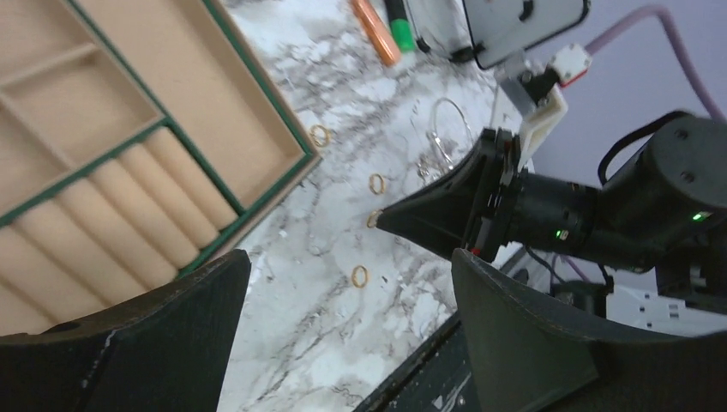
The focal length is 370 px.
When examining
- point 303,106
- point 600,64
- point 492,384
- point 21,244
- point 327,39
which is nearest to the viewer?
point 492,384

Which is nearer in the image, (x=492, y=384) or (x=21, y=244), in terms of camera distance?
(x=492, y=384)

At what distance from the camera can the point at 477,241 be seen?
0.29 metres

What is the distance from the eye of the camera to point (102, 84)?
0.605ft

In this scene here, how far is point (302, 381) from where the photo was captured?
0.994ft

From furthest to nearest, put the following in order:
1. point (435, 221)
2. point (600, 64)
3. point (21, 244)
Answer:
1. point (600, 64)
2. point (435, 221)
3. point (21, 244)

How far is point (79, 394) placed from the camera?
6.1cm

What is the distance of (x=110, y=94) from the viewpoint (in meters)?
0.19

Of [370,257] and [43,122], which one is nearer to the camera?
[43,122]

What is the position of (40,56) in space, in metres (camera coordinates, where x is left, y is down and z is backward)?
(0.151, -0.071, -0.170)

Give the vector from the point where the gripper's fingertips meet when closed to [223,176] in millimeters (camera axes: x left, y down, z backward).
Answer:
(82, -40, -80)

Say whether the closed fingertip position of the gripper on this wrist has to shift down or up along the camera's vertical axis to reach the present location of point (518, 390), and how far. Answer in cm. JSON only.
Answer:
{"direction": "down", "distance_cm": 2.4}

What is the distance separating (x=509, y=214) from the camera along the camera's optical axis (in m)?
0.26

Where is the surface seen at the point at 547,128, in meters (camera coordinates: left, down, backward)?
(-0.120, -0.054, -0.245)

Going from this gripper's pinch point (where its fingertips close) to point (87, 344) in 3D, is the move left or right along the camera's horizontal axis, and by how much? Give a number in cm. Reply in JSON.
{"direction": "left", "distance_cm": 4.0}

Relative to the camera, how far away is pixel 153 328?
8.1 centimetres

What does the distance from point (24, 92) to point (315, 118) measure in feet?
0.69

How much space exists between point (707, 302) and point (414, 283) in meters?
0.25

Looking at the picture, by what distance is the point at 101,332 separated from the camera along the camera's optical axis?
0.224ft

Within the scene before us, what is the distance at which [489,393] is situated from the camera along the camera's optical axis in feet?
0.35

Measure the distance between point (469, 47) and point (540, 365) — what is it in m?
0.56

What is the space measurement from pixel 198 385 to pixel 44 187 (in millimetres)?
118

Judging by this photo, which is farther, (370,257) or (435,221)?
(370,257)

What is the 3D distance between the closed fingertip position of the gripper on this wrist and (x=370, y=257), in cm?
23.1

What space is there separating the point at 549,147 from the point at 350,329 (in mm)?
622

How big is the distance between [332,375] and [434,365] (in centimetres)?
15.7

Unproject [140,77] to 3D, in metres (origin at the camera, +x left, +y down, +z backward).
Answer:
(0.124, -0.073, -0.201)
